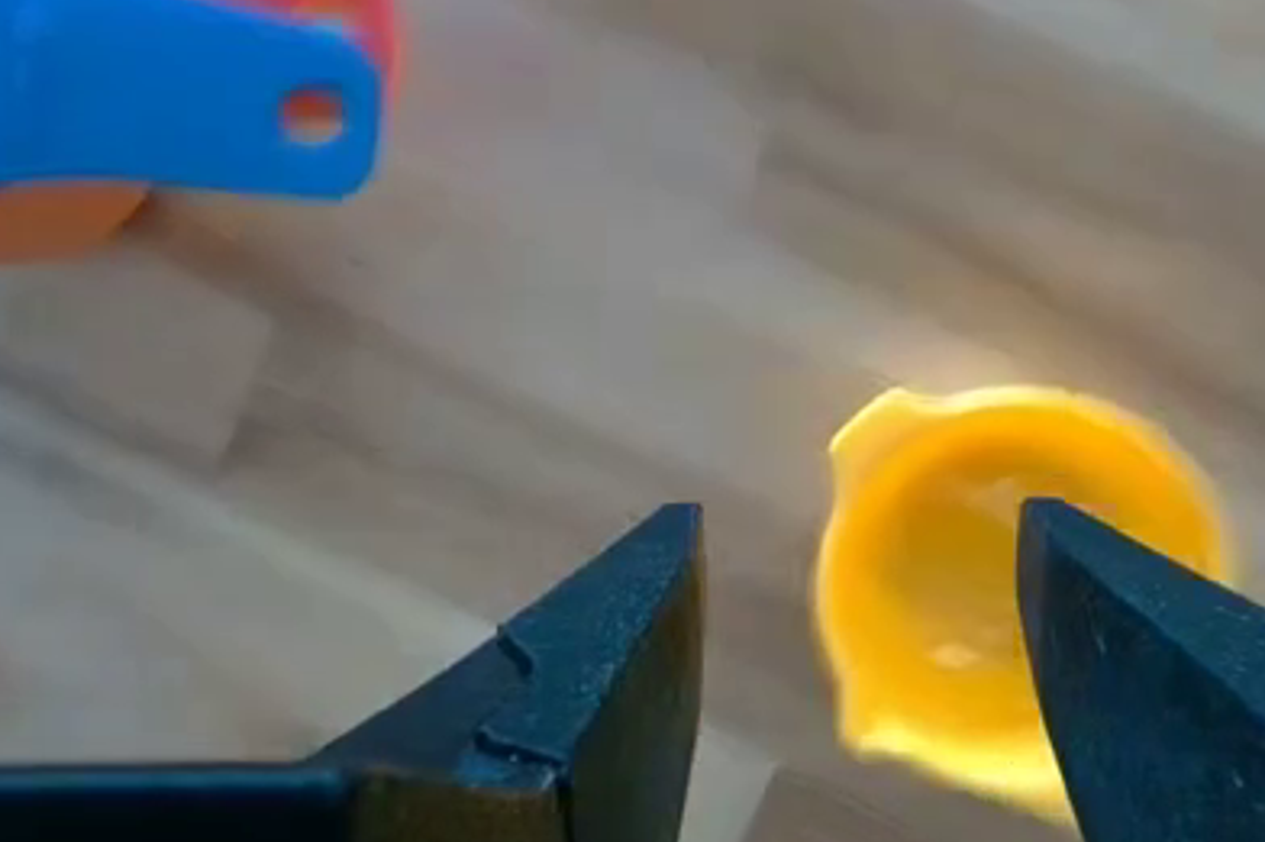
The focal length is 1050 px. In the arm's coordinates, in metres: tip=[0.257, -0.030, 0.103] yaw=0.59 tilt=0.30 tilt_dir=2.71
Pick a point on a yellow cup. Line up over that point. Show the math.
Yellow cup: at (943, 459)
Going straight down, the gripper lands at: (903, 429)
Gap right in the image ≈ 0.007 m
Gap up in the image ≈ -0.009 m
Image right, in the arm's axes = (cos(yaw), sin(yaw)) = (cos(0.59), sin(0.59)) = (0.831, 0.556)
Image up, in the arm's axes = (-sin(yaw), cos(yaw)) = (-0.556, 0.831)
Move = gap right × image right + gap up × image up = 0.007 × (0.831, 0.556) + (-0.009) × (-0.556, 0.831) = (0.011, -0.004) m
Goal = tip + move = (0.257, -0.030) + (0.011, -0.004) = (0.268, -0.034) m
Distance to move = √(0.011² + (-0.004)²) = 0.012 m
Lined up already (within 0.02 m)? 0.012 < 0.02, so yes
